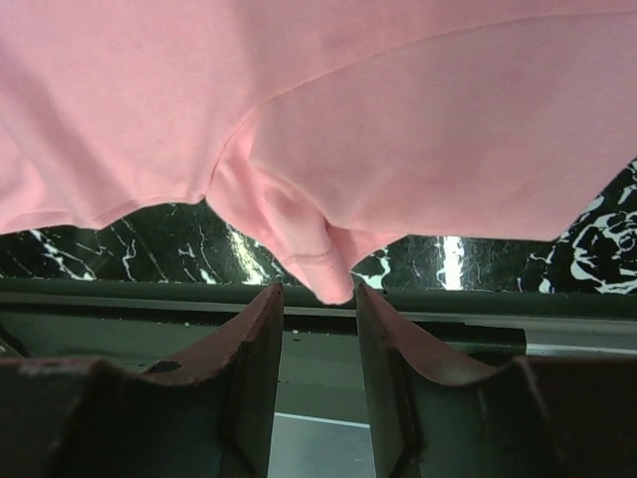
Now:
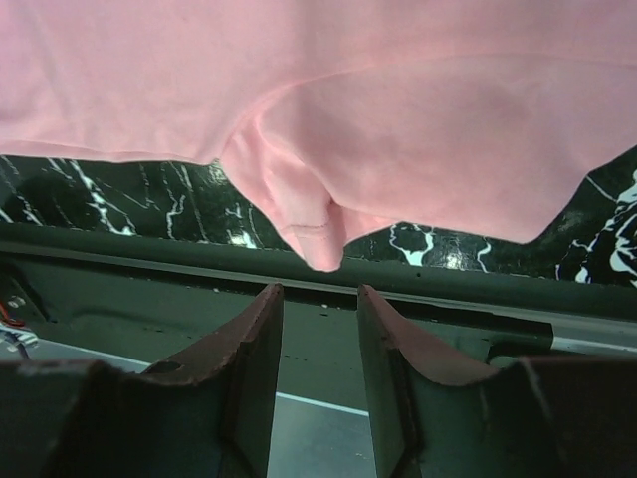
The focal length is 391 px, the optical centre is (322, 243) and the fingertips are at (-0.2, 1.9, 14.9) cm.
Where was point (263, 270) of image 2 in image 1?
[230, 299]
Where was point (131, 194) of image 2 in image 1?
[83, 242]
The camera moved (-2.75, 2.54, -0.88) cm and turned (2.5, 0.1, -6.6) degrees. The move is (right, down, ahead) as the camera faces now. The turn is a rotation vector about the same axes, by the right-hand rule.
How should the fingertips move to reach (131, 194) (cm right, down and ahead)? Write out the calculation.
In image 1: (83, 242)
Lens distortion: small
Without the rotation = (83, 242) rotated by (-2.5, -0.1, 6.6) degrees = (83, 232)
Parallax in x = 83 - 131 = -48 px
Pixels from centre = 83 - 322 = -239 px
Depth = (focal length * move right - pixels from centre * move ahead) / parallax = (391 * (-2.75) - (-239) * (-0.88)) / (-48) = (-1075.25 - 210.32) / (-48) = -1285.57 / (-48) = 26.8 cm
Right of the camera = (x - centre x) * depth / focal length = (131 - 322) * 26.8 / 391 = -13.1 cm
Down from the camera = (y - centre y) * depth / focal length = (194 - 243) * 26.8 / 391 = -3.4 cm
Offset = (right, down, depth) - fingertips = (-13.1, -3.4, 26.8) - (-0.2, 1.9, 14.9) = (-12.9, -5.3, 11.9) cm
Would the fingertips close on that exact spot? no
